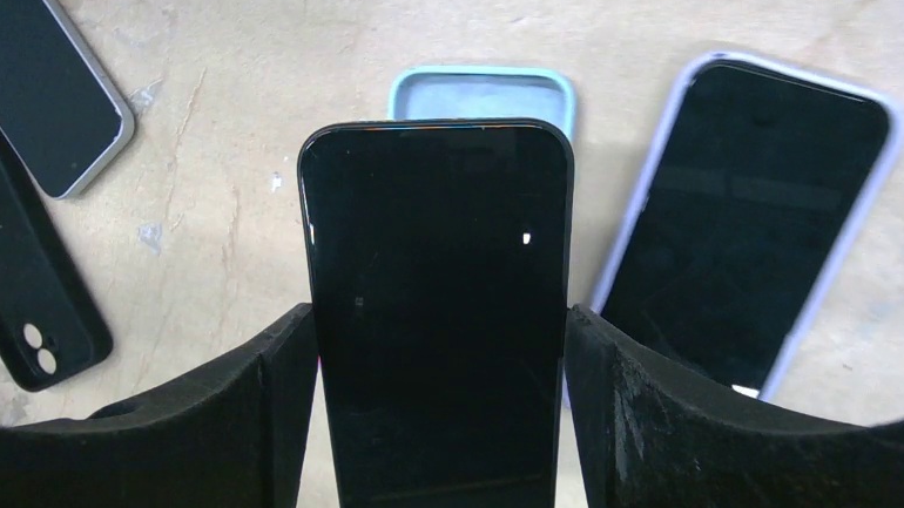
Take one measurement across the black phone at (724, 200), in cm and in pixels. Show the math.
Physical size ≈ 7.7 cm
Opposite edges: (647, 162), (841, 259)
Size in pixels = √((841 − 647)² + (259 − 162)²) = 217 px
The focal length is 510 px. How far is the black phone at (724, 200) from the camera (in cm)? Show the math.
Distance from the camera = focal length × physical size ÷ size in pixels = 510 × 7.7 ÷ 217 = 18.1 cm
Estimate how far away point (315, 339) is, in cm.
13.9
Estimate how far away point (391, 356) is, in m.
0.143
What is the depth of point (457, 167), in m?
0.128
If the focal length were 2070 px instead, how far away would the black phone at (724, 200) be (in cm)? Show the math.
Distance from the camera = focal length × physical size ÷ size in pixels = 2070 × 7.7 ÷ 217 = 73.5 cm
